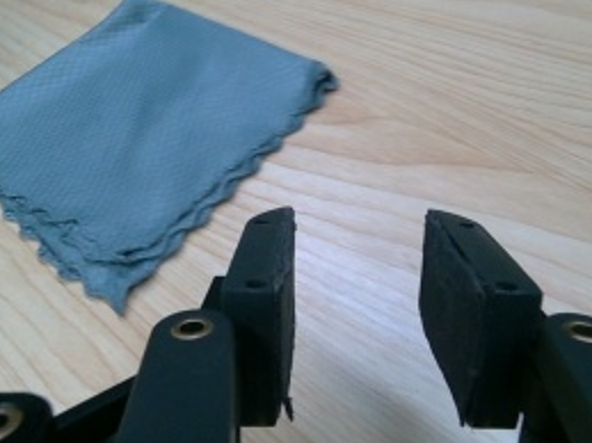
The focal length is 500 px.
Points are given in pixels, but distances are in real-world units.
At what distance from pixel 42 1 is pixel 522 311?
0.309 meters

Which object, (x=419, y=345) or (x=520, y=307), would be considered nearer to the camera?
(x=520, y=307)

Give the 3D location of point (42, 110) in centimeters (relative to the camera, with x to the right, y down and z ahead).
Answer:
(-10.9, -4.8, 21.9)

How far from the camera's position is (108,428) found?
2.58 inches

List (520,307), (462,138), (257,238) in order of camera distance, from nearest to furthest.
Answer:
(520,307) < (257,238) < (462,138)

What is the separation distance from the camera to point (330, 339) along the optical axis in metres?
0.139

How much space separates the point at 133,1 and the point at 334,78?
0.401 ft

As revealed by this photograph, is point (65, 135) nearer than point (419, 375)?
No

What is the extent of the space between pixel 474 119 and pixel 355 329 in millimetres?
96

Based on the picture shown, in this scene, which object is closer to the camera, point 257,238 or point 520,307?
point 520,307

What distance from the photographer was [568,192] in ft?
0.519

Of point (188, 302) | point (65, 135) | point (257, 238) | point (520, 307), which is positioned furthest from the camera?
point (65, 135)

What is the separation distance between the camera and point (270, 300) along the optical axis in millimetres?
74

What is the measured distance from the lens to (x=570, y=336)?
64 mm

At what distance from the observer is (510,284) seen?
0.069 meters

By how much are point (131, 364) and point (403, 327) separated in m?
0.079

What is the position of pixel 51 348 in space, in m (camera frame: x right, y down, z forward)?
(-0.073, 0.038, 0.150)

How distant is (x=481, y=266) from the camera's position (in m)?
0.074

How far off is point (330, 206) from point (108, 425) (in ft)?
0.372

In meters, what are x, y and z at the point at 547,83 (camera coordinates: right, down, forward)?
(0.099, -0.054, 0.192)

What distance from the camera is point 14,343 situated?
0.502 ft

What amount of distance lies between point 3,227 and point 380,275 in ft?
0.446

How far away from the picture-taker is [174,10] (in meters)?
0.251
